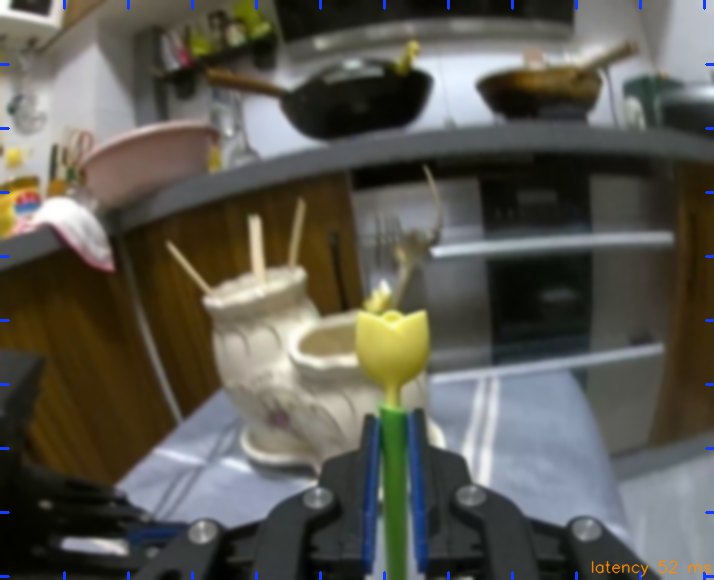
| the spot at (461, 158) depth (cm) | 56.1 |
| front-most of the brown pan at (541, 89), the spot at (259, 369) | spot at (259, 369) |
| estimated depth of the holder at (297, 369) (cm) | 22.3 |
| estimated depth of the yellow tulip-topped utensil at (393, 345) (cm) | 11.5 |
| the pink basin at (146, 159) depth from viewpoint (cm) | 56.1 |
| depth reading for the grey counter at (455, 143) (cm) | 51.3 |
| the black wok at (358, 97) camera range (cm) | 69.8 |
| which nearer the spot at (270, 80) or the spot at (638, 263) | spot at (638, 263) |
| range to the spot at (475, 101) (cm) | 101.7 |
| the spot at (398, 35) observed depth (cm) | 95.6 |
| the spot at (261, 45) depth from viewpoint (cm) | 98.7 |
